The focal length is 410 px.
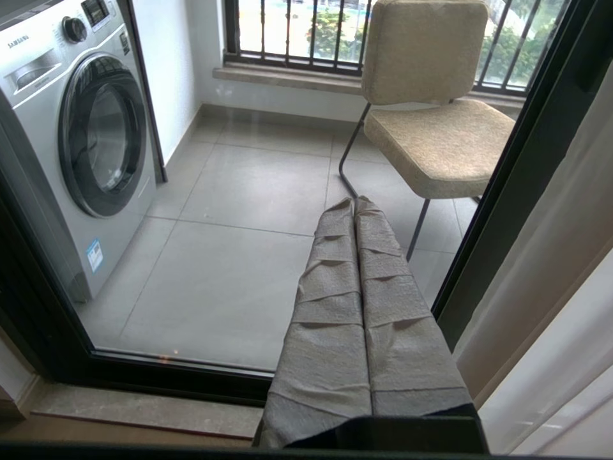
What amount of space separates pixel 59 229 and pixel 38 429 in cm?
50.1

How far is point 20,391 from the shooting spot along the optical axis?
104.6 cm

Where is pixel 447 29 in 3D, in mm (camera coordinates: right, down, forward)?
(537, -755, 1549)

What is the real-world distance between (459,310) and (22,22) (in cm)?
108.7

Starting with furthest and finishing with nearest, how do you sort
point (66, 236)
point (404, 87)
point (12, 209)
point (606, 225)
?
1. point (404, 87)
2. point (66, 236)
3. point (12, 209)
4. point (606, 225)

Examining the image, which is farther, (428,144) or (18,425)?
(428,144)

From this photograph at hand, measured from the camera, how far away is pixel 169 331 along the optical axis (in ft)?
4.272

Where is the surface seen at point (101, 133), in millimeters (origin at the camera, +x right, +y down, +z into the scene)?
(-584, -274, 1205)

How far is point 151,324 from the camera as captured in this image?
4.306ft

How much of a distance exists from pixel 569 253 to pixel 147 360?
1046mm

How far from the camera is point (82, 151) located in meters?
1.107

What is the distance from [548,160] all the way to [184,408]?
101.8cm

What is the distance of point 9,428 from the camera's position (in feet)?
3.453

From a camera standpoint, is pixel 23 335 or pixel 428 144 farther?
pixel 428 144

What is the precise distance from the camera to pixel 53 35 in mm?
988

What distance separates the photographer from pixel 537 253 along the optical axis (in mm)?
460

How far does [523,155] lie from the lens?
538mm

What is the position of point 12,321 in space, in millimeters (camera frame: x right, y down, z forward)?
(-663, 206, 950)

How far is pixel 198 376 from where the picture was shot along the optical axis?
1.112 metres

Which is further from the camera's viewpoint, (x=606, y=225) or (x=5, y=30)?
(x=5, y=30)

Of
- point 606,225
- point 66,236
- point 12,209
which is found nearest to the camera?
point 606,225

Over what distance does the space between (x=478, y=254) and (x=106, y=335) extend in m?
1.113

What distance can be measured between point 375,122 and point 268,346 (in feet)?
2.939
